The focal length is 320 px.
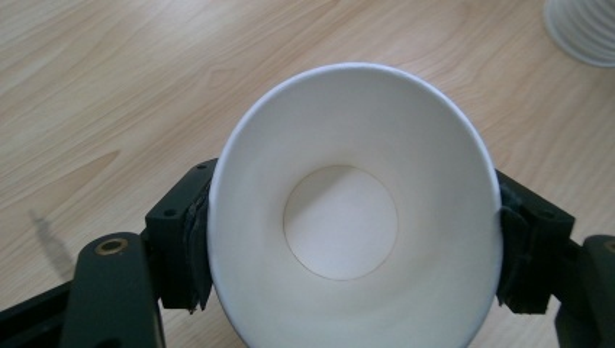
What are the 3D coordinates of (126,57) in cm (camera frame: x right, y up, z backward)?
(-11.3, 7.4, -19.8)

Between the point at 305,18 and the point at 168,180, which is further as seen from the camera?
the point at 305,18

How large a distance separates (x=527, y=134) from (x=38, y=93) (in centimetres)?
30.1

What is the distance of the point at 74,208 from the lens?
167 millimetres

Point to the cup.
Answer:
(356,210)

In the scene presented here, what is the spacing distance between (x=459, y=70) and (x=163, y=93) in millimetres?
192

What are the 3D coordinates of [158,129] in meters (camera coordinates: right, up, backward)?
(-0.086, 0.026, -0.184)

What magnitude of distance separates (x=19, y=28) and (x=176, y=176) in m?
0.147

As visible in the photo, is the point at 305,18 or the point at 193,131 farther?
the point at 305,18

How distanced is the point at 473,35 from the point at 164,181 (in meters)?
0.225

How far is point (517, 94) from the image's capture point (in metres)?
0.206

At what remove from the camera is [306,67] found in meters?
0.203

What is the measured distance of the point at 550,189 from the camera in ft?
0.611

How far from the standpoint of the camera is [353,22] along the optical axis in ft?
0.707

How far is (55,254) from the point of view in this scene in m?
0.159

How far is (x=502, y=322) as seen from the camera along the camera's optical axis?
0.162 metres

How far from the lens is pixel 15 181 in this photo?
6.67 inches

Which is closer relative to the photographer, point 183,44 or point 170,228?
point 170,228
